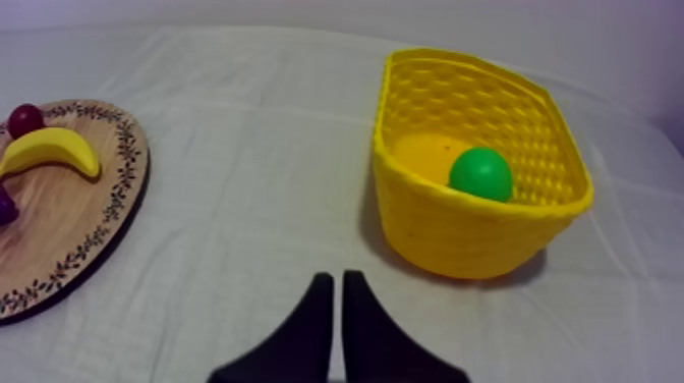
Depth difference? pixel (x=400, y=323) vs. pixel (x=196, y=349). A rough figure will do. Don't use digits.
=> Four centimetres
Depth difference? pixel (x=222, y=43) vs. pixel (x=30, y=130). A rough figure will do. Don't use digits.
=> Twenty-one centimetres
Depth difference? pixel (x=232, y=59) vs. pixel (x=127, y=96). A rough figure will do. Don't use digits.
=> Eight centimetres
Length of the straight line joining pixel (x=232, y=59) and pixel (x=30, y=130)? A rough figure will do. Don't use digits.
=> Twenty-nine centimetres
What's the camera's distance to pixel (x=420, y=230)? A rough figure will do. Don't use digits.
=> Twenty-seven centimetres
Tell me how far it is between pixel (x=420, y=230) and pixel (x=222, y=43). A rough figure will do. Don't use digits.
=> Forty-three centimetres
